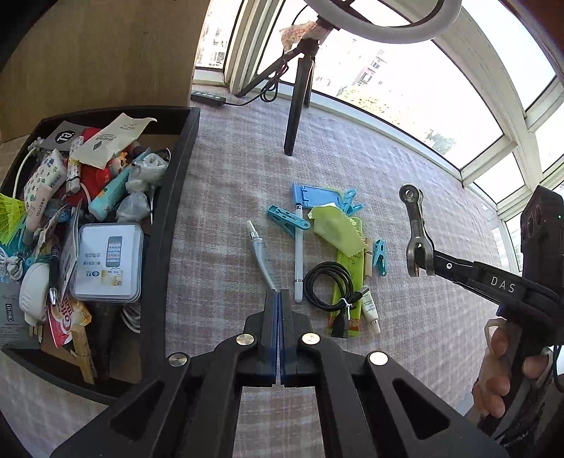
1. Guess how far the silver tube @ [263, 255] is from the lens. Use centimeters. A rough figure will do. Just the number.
24
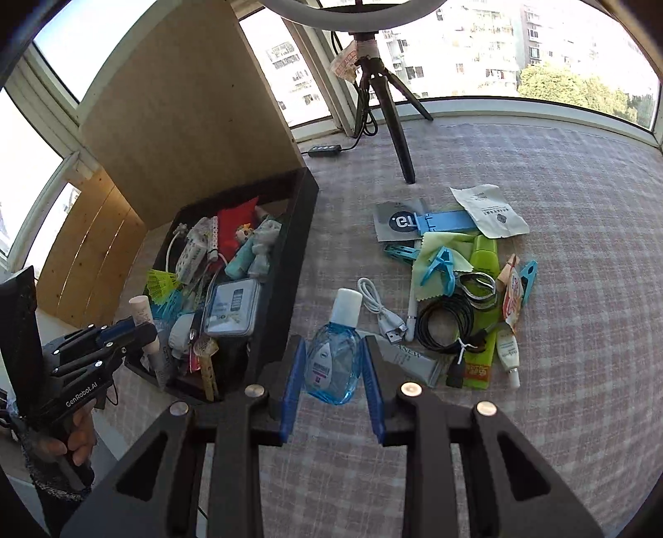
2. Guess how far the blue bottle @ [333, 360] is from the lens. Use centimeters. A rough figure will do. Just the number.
11
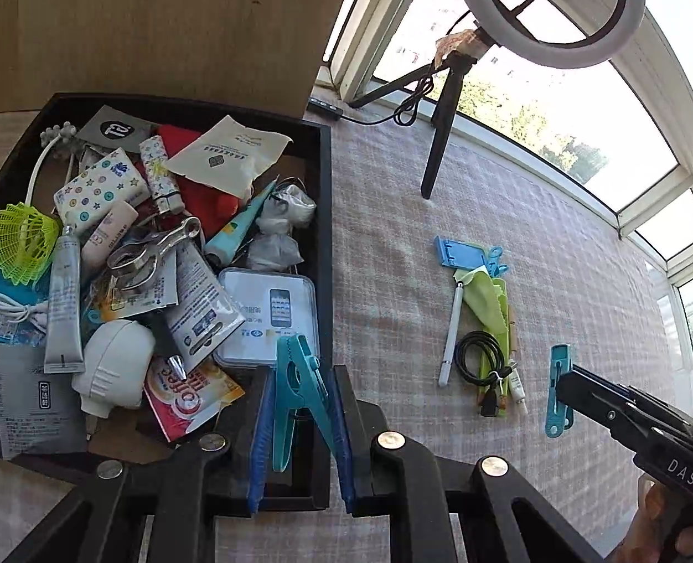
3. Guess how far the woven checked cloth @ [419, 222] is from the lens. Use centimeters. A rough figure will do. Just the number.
39
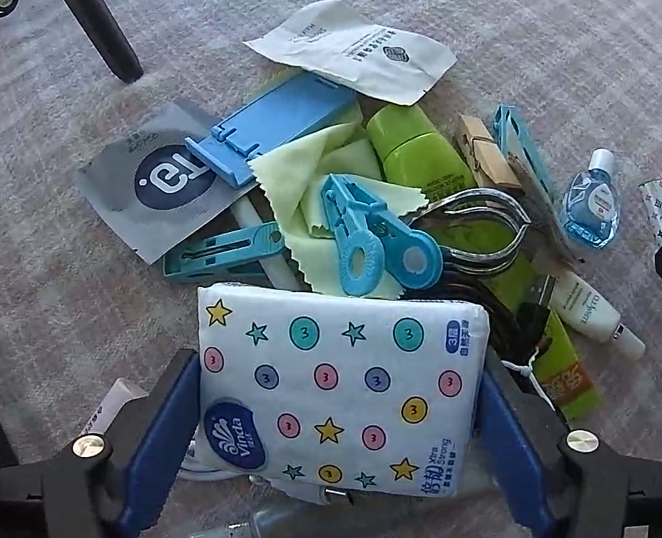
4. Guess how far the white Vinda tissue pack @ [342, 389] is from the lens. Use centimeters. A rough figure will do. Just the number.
11
